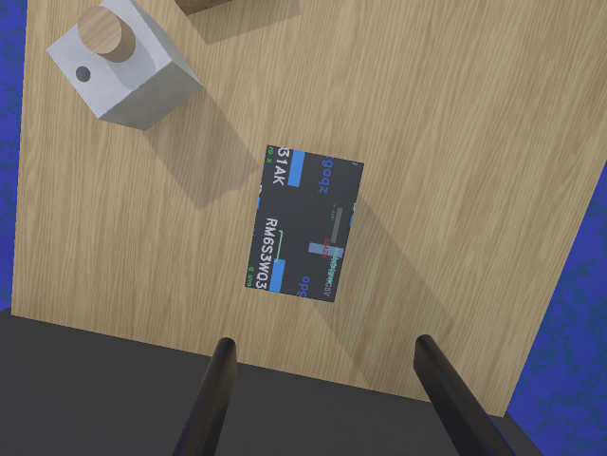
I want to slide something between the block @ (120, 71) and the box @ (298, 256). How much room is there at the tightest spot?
8.8 centimetres
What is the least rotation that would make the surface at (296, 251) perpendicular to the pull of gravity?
0°
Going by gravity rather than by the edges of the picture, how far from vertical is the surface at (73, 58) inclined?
90°
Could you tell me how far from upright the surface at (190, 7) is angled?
0°
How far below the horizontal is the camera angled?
79°
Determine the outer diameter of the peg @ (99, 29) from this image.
2.6 centimetres
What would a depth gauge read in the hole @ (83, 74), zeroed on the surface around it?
1.2 centimetres
